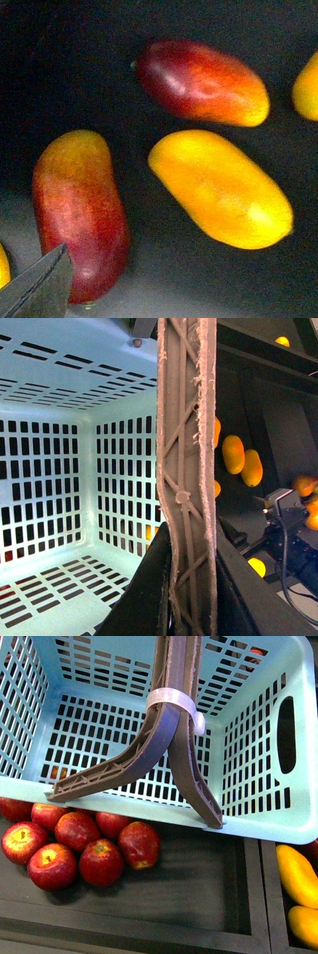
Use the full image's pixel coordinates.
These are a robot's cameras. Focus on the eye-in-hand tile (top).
how wide would u say the dark red mango at 80,214 is
Roughly is fine.
6 centimeters.

Along the viewing direction, how far away is the red-to-orange mango at 204,80? Roughly is fine.
27 centimeters.

Measure the dark red mango at 80,214 for me, longest side. Roughly is fine.
12 centimeters.

